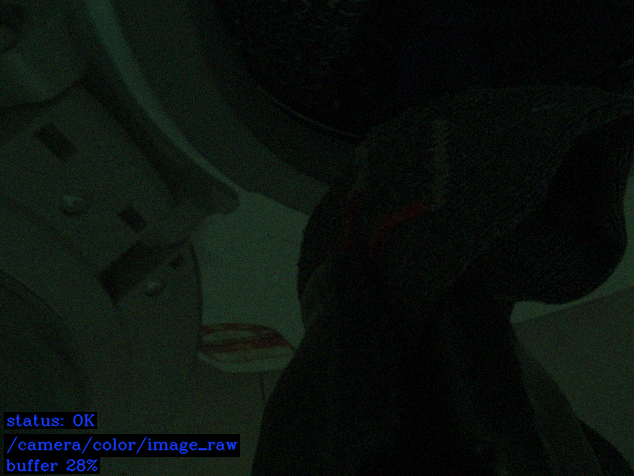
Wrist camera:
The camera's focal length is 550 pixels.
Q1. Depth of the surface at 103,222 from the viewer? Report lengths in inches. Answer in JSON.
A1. {"value_in": 8.1}

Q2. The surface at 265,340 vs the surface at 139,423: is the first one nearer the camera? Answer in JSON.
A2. {"value": false}

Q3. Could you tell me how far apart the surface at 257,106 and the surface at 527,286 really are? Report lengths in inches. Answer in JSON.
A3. {"value_in": 7.4}

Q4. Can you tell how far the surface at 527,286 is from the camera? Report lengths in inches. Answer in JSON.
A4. {"value_in": 3.8}

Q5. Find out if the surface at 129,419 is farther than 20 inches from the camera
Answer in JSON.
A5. {"value": false}

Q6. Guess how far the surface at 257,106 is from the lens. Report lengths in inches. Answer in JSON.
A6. {"value_in": 10.2}

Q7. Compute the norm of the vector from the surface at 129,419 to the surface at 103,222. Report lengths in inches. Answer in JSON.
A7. {"value_in": 4.5}

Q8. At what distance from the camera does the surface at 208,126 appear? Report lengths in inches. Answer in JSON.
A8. {"value_in": 8.9}

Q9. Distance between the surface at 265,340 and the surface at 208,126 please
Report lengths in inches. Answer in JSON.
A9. {"value_in": 8.0}

